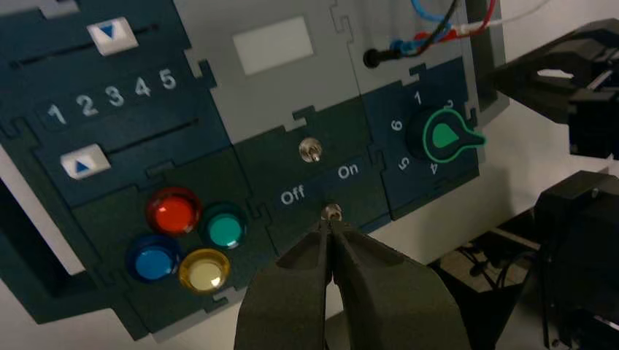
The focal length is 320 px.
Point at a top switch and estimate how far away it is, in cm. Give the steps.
Position in the image: (311, 150)
Endpoints: (310, 137), (310, 162)
Apparent size = 162 − 137 = 25 px
Real size ≈ 1.8 cm
Depth = focal length × real size ÷ apparent size = 320 × 1.8 ÷ 25 = 23.0 cm
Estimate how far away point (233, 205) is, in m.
0.217
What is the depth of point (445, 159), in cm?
24.8
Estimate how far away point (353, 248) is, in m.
0.106
